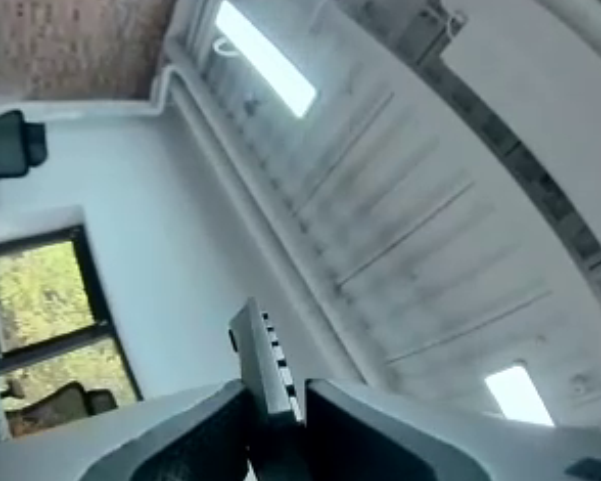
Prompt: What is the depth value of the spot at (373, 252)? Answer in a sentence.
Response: Relative to the camera, the spot at (373, 252) sits at a depth of 235 centimetres.

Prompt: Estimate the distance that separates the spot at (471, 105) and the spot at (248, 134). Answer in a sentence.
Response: In the real scene, the spot at (471, 105) and the spot at (248, 134) are separated by 213 centimetres, point to point.

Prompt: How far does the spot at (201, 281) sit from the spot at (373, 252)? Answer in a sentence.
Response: The 3D distance between the spot at (373, 252) and the spot at (201, 281) comes to 140 centimetres.

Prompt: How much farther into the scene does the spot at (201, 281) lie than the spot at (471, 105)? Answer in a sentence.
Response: The camera's distance to the spot at (201, 281) is greater than its distance to the spot at (471, 105) by 89 centimetres.

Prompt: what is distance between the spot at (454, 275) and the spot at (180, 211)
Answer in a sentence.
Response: Measured in 3D, the distance from the spot at (454, 275) to the spot at (180, 211) is 228 centimetres.

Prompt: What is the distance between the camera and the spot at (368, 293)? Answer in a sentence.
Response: In camera coordinates, the spot at (368, 293) has a depth of 247 centimetres.

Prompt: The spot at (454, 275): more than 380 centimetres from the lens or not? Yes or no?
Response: no

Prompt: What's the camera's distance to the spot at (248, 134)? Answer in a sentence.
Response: Along the camera's viewing axis, the spot at (248, 134) is 303 centimetres out.

